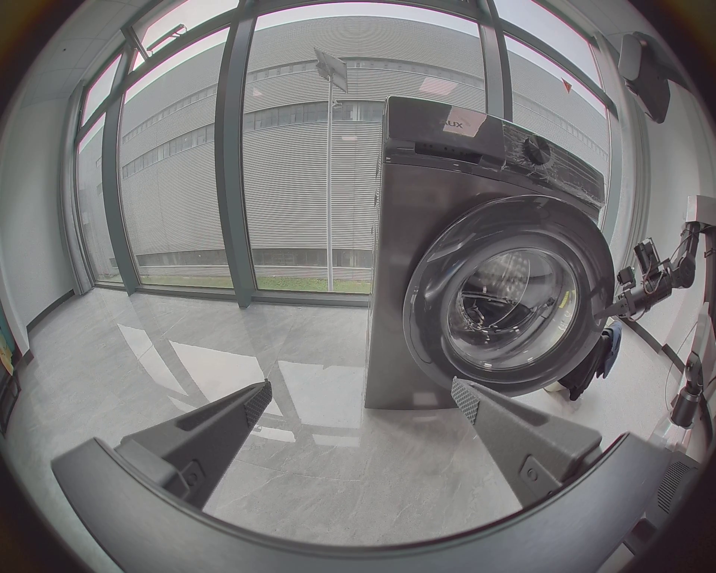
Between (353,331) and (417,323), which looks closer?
(417,323)

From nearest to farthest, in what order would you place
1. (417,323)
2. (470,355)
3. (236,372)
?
(417,323)
(470,355)
(236,372)

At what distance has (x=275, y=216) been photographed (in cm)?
106.0

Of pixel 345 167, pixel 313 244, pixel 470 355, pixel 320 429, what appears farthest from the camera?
pixel 313 244

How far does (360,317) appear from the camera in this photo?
3.722 ft

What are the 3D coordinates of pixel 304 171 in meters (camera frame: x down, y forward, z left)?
(-0.626, 0.945, 0.292)

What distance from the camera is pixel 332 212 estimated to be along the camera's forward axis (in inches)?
41.03

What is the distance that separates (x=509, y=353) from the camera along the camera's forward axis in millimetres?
452

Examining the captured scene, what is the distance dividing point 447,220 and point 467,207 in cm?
4.6

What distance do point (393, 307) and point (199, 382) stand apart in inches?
33.76

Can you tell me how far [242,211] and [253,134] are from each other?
458 millimetres

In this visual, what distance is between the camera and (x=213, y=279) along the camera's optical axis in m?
1.228

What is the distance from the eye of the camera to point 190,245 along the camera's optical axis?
1109 mm

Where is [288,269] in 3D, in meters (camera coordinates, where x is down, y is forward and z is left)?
(-0.107, 1.212, 0.446)

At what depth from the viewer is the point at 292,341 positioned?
3.008 feet

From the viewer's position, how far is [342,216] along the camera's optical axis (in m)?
1.049

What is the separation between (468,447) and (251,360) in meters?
0.917

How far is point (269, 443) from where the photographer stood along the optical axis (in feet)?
1.552

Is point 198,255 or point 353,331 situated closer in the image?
point 353,331

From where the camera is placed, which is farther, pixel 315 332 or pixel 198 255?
pixel 198 255

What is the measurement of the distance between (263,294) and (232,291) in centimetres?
26.1

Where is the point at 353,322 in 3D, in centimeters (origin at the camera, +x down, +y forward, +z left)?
(20.5, 108.2, 2.2)

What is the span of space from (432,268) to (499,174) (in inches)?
8.58
